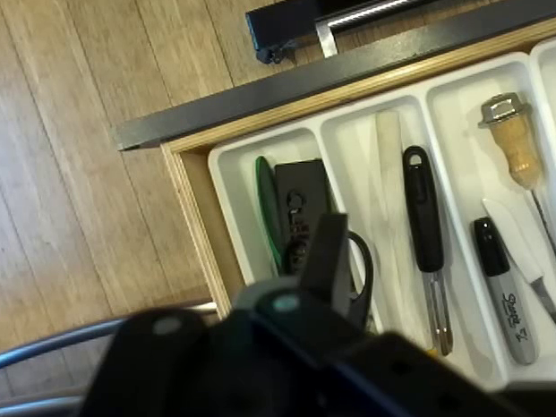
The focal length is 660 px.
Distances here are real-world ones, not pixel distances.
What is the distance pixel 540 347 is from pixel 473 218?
0.134 metres

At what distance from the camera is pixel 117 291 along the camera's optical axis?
4.838ft

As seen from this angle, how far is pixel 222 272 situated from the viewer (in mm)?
560

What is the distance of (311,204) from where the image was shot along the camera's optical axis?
58.8 centimetres

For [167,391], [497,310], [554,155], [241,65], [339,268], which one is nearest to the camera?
[167,391]

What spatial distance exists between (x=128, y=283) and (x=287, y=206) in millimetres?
940

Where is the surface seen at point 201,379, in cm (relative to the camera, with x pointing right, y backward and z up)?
(-1.2, -11.2, -2.8)

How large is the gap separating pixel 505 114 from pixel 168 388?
481 millimetres

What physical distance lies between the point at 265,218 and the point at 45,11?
1.013 metres

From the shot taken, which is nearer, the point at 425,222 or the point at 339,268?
the point at 339,268

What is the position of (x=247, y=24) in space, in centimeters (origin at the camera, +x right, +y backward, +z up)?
(-5.3, -119.8, 33.2)

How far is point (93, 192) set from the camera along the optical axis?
1.453 meters

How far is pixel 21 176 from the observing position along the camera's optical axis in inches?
58.49

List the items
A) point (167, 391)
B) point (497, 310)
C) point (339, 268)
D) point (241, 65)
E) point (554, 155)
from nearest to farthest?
point (167, 391) → point (339, 268) → point (554, 155) → point (497, 310) → point (241, 65)

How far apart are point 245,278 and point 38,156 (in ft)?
3.316

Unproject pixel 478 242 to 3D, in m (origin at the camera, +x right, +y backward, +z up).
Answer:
(0.178, -0.566, -0.031)

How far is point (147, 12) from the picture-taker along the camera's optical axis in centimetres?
136.1

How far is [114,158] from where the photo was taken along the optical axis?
4.691 ft

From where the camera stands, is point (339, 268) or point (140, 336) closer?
point (140, 336)

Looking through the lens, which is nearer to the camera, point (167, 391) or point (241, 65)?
point (167, 391)

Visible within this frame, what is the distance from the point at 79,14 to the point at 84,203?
38.4 centimetres

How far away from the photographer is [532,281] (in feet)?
1.857

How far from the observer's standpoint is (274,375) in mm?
117
